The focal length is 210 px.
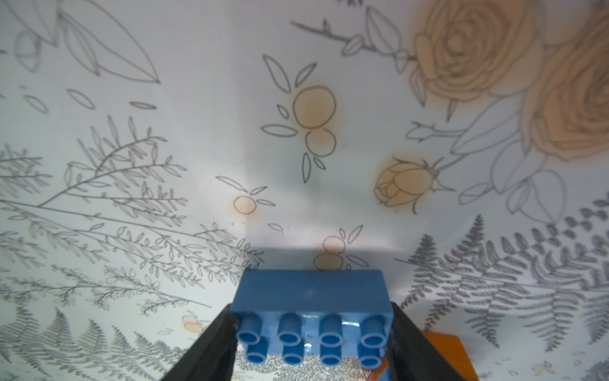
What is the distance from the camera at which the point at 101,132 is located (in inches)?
2.81

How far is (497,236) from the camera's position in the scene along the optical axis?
8.2 centimetres

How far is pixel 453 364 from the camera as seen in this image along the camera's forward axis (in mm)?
105

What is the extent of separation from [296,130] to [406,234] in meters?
0.06

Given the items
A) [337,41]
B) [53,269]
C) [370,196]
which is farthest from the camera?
[53,269]

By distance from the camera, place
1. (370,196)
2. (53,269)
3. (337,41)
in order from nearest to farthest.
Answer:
(337,41)
(370,196)
(53,269)

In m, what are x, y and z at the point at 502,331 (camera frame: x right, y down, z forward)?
(0.106, 0.070, 0.112)

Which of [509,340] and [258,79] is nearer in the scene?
[258,79]

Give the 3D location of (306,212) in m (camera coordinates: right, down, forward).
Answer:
(0.001, 0.008, 0.081)

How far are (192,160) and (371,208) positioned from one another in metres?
0.07

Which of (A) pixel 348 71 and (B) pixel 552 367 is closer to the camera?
(A) pixel 348 71

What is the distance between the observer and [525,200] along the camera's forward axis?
2.90 inches

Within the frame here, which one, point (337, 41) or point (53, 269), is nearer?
point (337, 41)

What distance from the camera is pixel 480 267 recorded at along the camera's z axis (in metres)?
0.09

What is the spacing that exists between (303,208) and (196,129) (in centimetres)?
4.3

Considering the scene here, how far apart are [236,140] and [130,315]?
12.6 cm

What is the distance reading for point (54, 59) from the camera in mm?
62

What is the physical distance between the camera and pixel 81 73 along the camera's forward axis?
63 millimetres

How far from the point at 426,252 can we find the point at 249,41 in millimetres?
94

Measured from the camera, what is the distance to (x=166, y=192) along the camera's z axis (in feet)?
0.27

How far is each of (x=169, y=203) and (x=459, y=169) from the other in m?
0.10

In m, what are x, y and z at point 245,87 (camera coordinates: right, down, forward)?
(-0.017, -0.027, 0.062)

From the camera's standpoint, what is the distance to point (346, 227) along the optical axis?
8.4 cm
